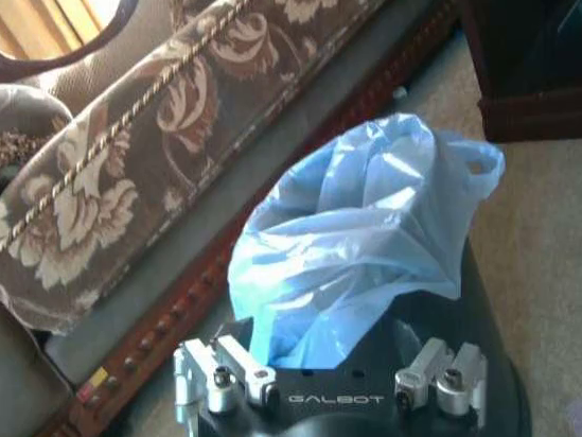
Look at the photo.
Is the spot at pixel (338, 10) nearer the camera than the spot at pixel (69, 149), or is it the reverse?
the spot at pixel (69, 149)
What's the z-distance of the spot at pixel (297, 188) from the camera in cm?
42.0cm
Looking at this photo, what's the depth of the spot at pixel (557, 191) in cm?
52.5cm
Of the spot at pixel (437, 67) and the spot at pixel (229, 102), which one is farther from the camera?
the spot at pixel (437, 67)
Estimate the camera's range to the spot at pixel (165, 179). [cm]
66.4cm
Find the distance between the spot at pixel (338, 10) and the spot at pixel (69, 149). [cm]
60.5cm
